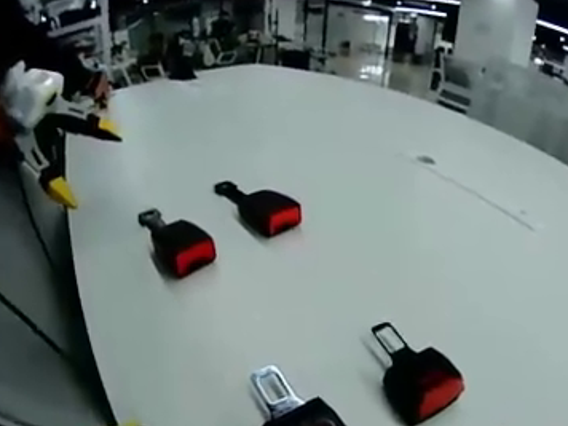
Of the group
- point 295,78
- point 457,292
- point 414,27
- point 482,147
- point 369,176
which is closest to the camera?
point 457,292

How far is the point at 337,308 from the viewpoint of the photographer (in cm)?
29.4

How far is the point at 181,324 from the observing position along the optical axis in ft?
0.909

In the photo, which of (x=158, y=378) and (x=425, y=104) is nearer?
(x=158, y=378)

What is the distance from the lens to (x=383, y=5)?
4694mm

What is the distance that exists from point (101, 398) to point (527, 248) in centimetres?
53.7

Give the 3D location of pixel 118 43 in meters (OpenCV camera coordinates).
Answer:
(-2.640, -2.891, 4.541)

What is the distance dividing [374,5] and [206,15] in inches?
104.50

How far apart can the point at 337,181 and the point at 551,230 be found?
1.212 ft

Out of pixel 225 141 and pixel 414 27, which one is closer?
pixel 225 141

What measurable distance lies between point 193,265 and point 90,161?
479mm

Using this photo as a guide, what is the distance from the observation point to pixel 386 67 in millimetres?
5078

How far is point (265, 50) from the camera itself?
5.217 meters

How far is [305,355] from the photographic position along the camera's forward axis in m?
0.251

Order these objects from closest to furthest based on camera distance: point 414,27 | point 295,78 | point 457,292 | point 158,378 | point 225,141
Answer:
point 158,378 → point 457,292 → point 225,141 → point 295,78 → point 414,27

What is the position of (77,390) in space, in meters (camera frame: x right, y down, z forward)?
(-0.177, 0.135, 0.214)

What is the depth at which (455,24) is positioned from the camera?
4.055m

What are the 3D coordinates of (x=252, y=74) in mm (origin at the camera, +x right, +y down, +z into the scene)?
(-147, -654, 1481)

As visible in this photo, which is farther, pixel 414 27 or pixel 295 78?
pixel 414 27

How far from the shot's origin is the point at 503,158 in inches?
27.25

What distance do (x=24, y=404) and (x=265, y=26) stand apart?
5.929m

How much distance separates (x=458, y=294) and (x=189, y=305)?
0.885ft

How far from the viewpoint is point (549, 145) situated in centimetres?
87.8
